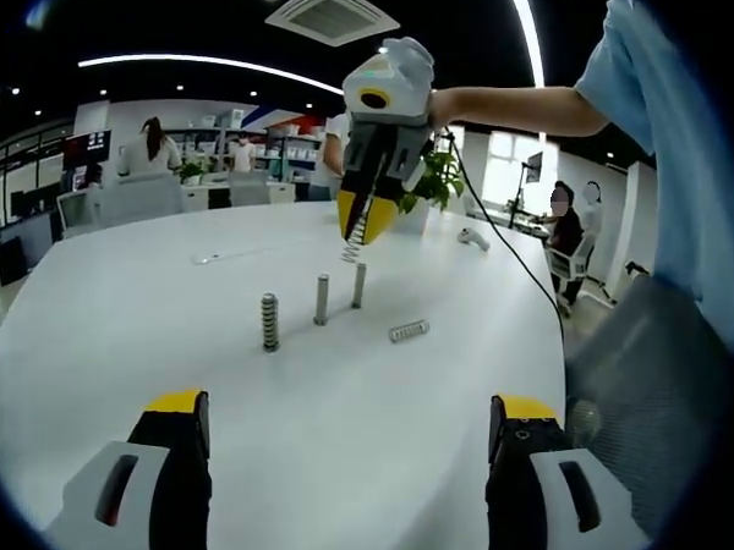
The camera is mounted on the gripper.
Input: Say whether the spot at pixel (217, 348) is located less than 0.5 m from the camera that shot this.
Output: Yes
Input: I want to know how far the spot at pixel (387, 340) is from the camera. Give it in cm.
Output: Approximately 28.1 cm
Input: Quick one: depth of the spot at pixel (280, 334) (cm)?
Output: Approximately 26.3 cm
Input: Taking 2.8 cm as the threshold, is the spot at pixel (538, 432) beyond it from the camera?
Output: Yes
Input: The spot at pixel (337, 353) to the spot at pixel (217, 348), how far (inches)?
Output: Approximately 4.8 in
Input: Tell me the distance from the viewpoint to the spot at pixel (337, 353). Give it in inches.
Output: Approximately 9.8 in
